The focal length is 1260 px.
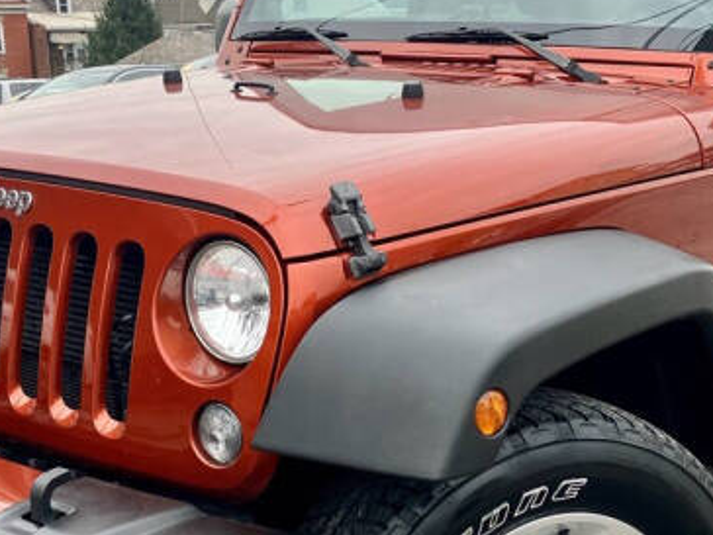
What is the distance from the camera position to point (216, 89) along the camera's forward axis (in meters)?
2.97

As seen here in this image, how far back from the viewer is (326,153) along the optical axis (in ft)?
7.10

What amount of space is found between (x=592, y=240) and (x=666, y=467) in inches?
16.6

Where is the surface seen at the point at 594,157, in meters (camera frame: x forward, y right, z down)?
(2.37, 0.44, -0.20)

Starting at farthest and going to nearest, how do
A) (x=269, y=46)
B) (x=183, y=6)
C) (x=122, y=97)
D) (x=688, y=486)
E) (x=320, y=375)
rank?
(x=183, y=6), (x=269, y=46), (x=122, y=97), (x=688, y=486), (x=320, y=375)

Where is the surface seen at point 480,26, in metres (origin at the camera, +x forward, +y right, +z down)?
(3.12, 0.30, -0.58)

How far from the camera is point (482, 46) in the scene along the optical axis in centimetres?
306

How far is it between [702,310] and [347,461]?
0.85m

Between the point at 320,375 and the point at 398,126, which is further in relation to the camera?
the point at 398,126

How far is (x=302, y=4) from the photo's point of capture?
11.8 ft

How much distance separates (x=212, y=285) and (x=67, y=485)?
0.39 metres

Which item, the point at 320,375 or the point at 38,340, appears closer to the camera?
the point at 320,375

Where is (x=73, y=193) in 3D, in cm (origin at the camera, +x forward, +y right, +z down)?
(216, -48, -12)

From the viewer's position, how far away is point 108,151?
2244 millimetres

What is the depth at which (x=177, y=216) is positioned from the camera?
2.01m

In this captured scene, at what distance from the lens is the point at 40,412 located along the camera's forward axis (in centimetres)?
217

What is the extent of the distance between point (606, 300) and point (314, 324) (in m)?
0.49

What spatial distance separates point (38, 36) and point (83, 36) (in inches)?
129

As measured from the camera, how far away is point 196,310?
201 cm

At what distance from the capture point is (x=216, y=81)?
10.3ft

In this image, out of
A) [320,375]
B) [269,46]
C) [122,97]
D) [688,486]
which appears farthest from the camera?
[269,46]

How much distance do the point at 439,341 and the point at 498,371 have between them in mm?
94

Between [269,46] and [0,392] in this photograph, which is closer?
[0,392]
